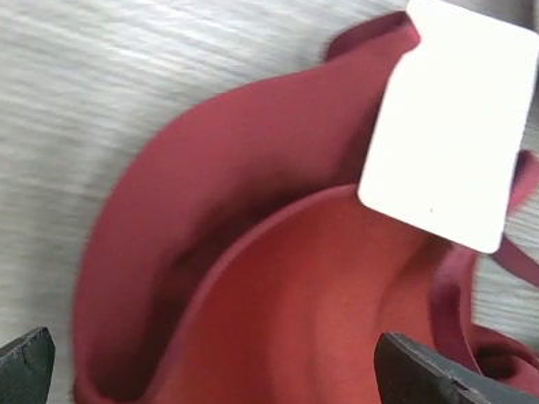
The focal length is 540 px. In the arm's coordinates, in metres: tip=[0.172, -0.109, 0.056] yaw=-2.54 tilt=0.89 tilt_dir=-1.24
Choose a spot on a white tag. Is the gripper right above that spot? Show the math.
White tag: pixel (456, 104)
Going straight down, the gripper lands at: (181, 329)
Error right in the picture ≈ 0.075 m
Error up in the picture ≈ 0.074 m
Picture right, in the arm's axes = (cos(yaw), sin(yaw)) = (cos(-2.54), sin(-2.54)) = (-0.824, -0.566)
Picture up, in the arm's axes = (-sin(yaw), cos(yaw)) = (0.566, -0.824)
Move = error right × picture right + error up × picture up = 0.075 × (-0.824, -0.566) + 0.074 × (0.566, -0.824) = (-0.020, -0.103) m
Target = tip + move = (0.172, -0.109) + (-0.020, -0.103) = (0.152, -0.212) m
Distance to move = √((-0.020)² + (-0.103)²) = 0.105 m
Lined up (within 0.02 m)? 0.105 ≥ 0.02, so no
